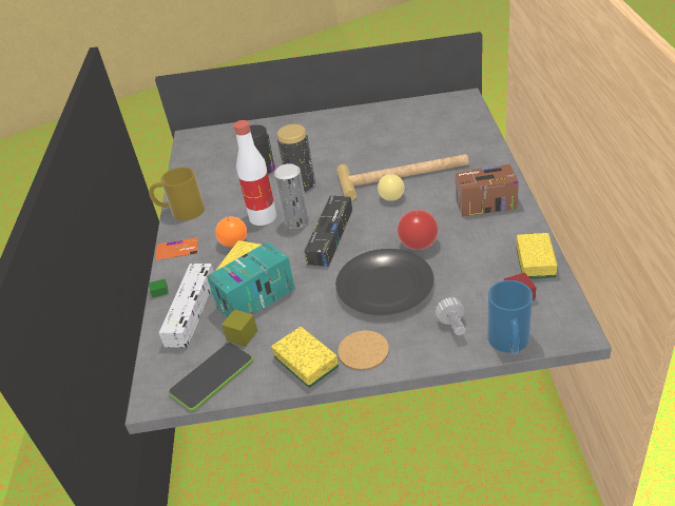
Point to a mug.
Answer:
(509,320)

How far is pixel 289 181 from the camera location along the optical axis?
1.46 m

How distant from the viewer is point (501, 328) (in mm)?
1177

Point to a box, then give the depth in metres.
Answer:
[328, 231], 1.461 metres

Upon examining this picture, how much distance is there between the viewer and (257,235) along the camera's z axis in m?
1.54

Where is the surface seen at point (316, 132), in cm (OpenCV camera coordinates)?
(-5.2, -30.5, 183.9)

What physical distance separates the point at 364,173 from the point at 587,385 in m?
0.70

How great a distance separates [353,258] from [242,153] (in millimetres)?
311

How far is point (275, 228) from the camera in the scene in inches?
61.10

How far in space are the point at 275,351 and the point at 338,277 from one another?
213mm

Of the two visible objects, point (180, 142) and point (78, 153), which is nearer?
point (78, 153)

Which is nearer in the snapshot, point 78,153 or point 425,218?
point 425,218

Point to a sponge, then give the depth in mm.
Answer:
(305, 356), 1219 mm

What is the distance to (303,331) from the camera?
126.5 centimetres

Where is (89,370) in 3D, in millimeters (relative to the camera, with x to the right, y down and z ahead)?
(-476, 225, 1418)

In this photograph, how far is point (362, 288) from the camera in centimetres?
136.9

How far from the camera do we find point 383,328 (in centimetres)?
128.8

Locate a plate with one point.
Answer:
(384,281)

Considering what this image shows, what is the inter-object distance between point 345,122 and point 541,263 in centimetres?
73.6

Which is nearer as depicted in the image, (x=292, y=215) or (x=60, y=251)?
(x=60, y=251)

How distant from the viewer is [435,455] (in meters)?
1.79
